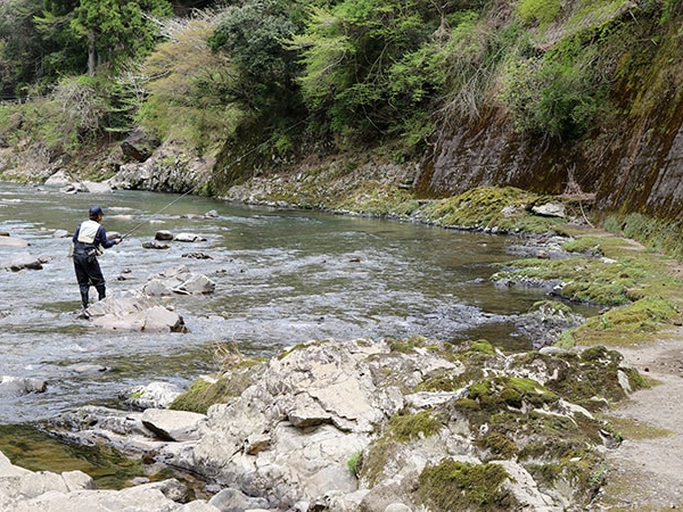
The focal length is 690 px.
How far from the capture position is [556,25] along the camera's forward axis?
22301 millimetres

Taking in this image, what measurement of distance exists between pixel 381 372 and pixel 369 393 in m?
0.42

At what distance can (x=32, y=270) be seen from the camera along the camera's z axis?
1300 centimetres

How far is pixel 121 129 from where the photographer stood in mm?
43119

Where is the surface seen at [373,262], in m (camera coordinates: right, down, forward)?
(0.68, 0.13, 14.40)

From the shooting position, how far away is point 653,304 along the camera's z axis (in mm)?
8770

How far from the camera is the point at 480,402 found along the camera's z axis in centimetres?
448

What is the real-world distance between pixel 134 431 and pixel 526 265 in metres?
9.22

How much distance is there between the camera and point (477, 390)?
14.9 feet

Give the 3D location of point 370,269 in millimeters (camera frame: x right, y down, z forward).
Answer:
(578, 261, 13691)

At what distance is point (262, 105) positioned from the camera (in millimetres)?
32732

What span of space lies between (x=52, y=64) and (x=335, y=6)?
1277 inches

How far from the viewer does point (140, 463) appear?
5.16m

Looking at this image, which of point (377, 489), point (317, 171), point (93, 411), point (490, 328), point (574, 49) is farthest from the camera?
point (317, 171)

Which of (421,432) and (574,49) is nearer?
(421,432)

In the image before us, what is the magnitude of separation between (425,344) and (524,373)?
4.22 feet

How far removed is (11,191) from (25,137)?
21.8 m

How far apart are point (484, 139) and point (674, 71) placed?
28.5 ft

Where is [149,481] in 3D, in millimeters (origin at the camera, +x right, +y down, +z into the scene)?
(-1346, 1586, 4814)

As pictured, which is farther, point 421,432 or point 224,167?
point 224,167

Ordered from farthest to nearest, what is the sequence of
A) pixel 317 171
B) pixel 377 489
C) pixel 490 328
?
1. pixel 317 171
2. pixel 490 328
3. pixel 377 489

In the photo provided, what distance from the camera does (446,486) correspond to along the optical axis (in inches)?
153

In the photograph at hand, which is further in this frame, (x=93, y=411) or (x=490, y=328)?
(x=490, y=328)
